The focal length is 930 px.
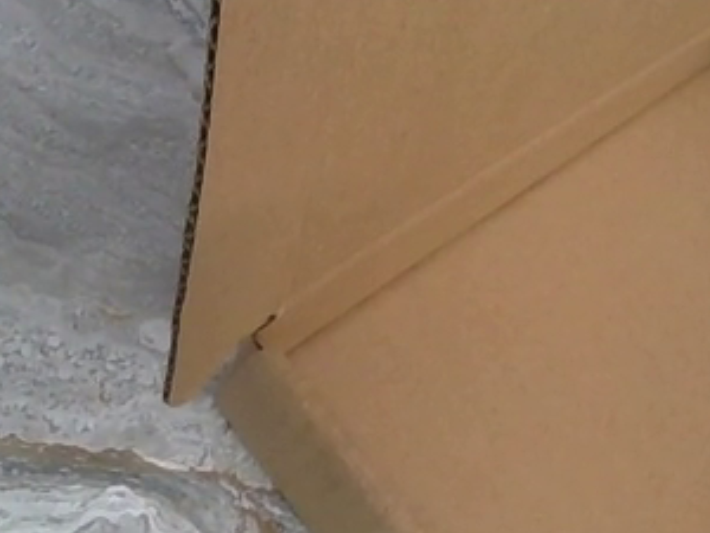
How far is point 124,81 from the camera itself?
290mm

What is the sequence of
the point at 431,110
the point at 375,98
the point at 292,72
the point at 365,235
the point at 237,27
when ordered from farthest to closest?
1. the point at 365,235
2. the point at 431,110
3. the point at 375,98
4. the point at 292,72
5. the point at 237,27

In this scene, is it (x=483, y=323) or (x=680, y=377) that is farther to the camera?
(x=680, y=377)

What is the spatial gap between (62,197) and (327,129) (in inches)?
5.14

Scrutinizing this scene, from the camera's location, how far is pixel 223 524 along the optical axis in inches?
9.83

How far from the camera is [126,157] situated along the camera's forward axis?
0.28 m

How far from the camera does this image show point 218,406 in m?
0.26

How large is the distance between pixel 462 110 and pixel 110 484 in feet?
0.43

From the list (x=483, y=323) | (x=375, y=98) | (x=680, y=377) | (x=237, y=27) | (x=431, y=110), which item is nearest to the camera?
(x=237, y=27)

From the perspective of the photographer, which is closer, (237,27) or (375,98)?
(237,27)

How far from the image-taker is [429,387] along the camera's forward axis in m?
0.29

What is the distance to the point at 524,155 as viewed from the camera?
0.937 feet

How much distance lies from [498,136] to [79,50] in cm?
13.4

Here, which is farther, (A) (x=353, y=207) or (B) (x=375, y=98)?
(A) (x=353, y=207)

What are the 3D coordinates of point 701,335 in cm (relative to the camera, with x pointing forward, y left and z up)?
(34.2, -12.2, -2.4)

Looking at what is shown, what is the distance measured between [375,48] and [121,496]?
0.477 feet

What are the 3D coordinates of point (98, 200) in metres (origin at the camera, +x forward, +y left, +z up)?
(0.271, 0.077, 0.020)

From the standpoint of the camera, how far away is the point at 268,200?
170 mm

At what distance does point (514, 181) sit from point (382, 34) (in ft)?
0.55

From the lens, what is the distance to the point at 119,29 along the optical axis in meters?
0.30

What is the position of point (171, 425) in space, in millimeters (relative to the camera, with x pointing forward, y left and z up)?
(254, 51, -44)

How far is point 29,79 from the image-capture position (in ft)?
0.91

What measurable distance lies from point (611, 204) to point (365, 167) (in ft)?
0.59
